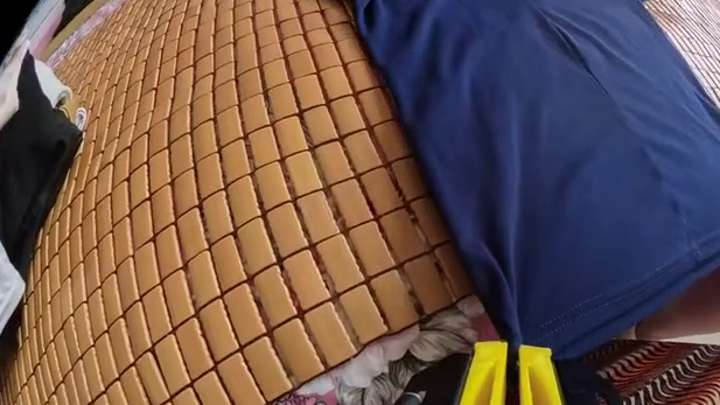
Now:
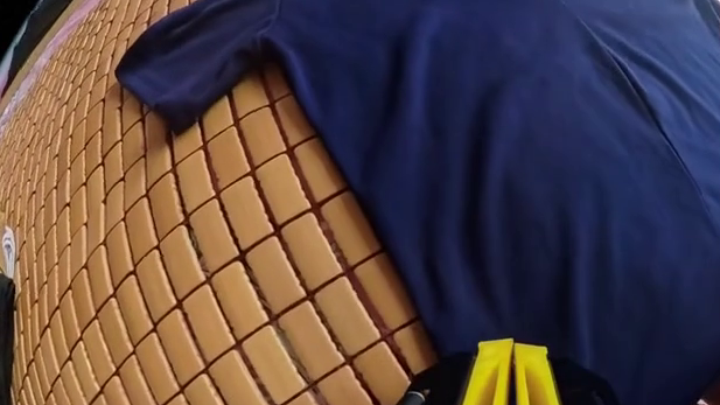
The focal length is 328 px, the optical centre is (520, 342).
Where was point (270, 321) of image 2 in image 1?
[309, 148]
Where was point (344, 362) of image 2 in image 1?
[354, 175]
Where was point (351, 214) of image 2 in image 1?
[377, 99]
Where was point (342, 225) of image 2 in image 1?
[370, 104]
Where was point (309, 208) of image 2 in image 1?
[351, 93]
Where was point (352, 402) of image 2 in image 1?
[353, 199]
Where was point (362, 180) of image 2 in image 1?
[387, 82]
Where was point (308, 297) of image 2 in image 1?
[339, 137]
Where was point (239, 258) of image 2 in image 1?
[298, 114]
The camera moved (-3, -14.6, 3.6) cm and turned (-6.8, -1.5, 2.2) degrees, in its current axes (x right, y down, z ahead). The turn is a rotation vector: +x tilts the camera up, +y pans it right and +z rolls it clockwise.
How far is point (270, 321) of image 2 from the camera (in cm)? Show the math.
Match in image 1: (309, 148)
Lens distortion: too large to triangulate
Depth ≈ 13.5 cm
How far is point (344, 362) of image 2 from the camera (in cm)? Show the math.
Match in image 1: (354, 175)
Lens distortion: too large to triangulate
Depth ≈ 15.0 cm
